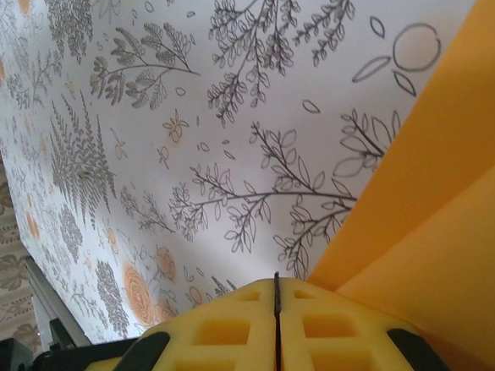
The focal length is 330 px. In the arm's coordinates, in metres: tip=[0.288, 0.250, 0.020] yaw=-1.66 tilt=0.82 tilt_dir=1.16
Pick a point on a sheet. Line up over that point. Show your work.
Sheet: pixel (201, 117)
Going straight down, the gripper lands at: (296, 282)
Offset right in the image: about -0.042 m
Offset up in the image: about 0.047 m
Image right, in the arm's axes = (cos(yaw), sin(yaw)) = (cos(-1.66), sin(-1.66)) = (-0.089, -0.996)
Image up, in the arm's axes = (-sin(yaw), cos(yaw)) = (0.996, -0.089)
Move = offset right * image right + offset up * image up = -0.042 * (-0.089, -0.996) + 0.047 * (0.996, -0.089) = (0.051, 0.038) m
New position = tip + move = (0.288, 0.250) + (0.051, 0.038) = (0.339, 0.288) m
Distance to move = sqrt(0.051^2 + 0.038^2) = 0.064 m
Lined up before the move (within 0.02 m)? 0.064 >= 0.02, so no
